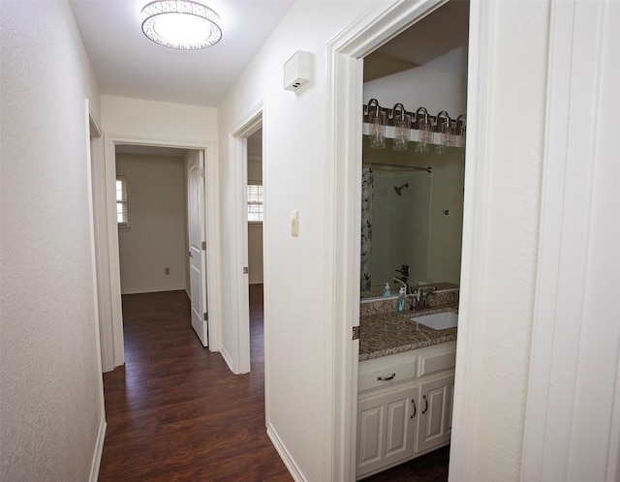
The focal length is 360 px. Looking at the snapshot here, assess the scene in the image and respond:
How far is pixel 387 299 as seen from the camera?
2.32 meters

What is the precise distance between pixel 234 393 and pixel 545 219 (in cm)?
272

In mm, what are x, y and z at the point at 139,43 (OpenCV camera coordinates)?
(-1017, -1185, 2160)

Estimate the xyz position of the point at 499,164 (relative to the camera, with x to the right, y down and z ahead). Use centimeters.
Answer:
(42, -17, 80)

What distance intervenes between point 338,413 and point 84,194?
1.79 m

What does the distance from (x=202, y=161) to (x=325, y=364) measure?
2612mm

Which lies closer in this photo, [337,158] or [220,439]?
[337,158]

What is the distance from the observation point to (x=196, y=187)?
391 centimetres

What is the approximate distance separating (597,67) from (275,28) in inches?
70.5

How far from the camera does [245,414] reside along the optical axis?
258 centimetres

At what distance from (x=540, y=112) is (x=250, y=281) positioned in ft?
20.9

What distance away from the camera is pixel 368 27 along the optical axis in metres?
1.23

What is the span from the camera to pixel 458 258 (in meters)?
2.68

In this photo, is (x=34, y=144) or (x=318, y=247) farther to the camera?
(x=318, y=247)

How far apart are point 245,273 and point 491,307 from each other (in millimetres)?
2408

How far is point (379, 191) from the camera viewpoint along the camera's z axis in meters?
2.56

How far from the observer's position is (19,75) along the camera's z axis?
1.00 m

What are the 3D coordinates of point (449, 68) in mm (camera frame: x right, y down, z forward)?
(942, -1164, 2432)

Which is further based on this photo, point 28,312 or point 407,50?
point 407,50

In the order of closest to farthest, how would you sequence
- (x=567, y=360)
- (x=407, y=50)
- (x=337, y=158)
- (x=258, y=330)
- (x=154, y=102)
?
(x=567, y=360) < (x=337, y=158) < (x=407, y=50) < (x=154, y=102) < (x=258, y=330)

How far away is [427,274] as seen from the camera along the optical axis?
2.79 m

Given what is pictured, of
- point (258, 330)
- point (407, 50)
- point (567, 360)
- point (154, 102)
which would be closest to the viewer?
point (567, 360)

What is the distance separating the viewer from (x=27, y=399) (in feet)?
3.16
